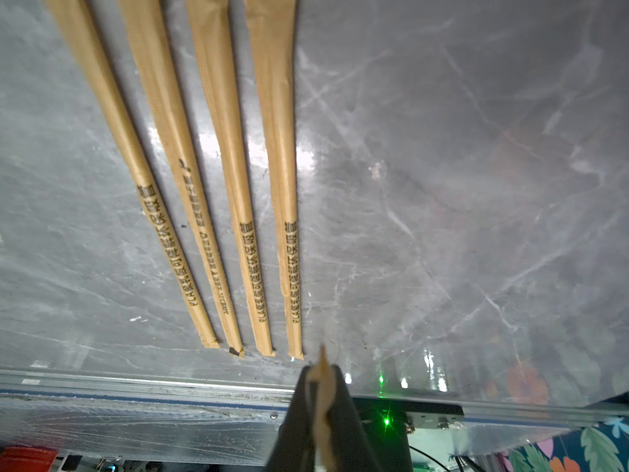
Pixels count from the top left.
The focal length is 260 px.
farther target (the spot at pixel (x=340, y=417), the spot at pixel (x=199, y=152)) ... the spot at pixel (x=199, y=152)
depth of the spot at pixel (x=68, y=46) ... 8.0 centimetres
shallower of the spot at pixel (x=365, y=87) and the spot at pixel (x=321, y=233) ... the spot at pixel (x=365, y=87)
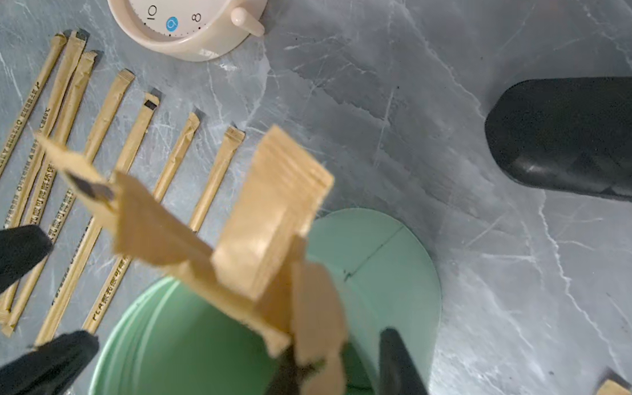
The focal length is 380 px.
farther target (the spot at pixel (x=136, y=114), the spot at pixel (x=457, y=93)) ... the spot at pixel (x=136, y=114)
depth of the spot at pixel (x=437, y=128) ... 24.1 centimetres
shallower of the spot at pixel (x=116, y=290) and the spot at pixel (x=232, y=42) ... the spot at pixel (x=232, y=42)
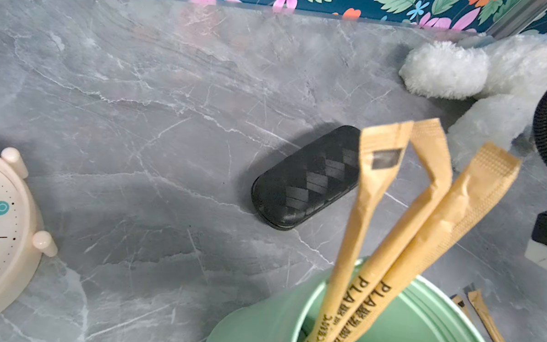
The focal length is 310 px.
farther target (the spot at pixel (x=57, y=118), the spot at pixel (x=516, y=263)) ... the spot at pixel (x=516, y=263)
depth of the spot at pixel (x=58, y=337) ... 19.1 centimetres
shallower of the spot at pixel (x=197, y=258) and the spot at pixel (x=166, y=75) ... the spot at pixel (x=197, y=258)
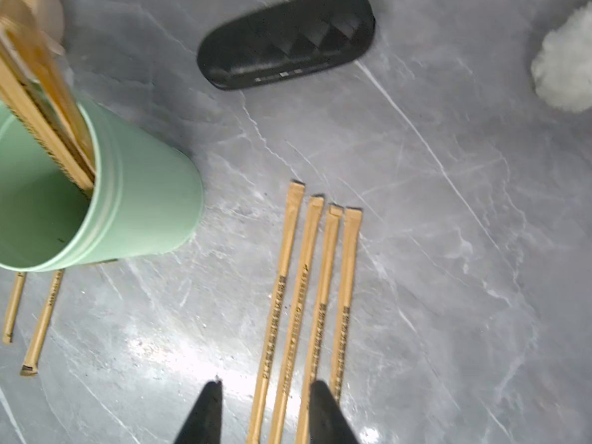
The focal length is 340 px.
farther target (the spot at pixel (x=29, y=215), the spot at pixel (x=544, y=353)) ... the spot at pixel (x=544, y=353)
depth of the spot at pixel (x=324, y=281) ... 31.4 centimetres
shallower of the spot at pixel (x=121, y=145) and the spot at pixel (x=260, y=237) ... the spot at pixel (x=121, y=145)
